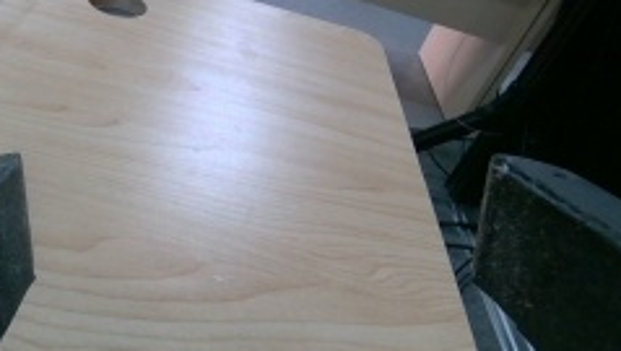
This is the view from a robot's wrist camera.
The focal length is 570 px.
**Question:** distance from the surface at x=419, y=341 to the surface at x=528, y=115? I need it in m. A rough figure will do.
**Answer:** 1.03 m

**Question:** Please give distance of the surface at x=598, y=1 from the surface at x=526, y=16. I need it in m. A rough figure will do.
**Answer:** 0.28 m

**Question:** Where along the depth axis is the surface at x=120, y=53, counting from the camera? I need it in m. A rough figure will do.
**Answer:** 0.39 m

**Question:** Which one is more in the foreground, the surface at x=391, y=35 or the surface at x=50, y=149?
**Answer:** The surface at x=50, y=149

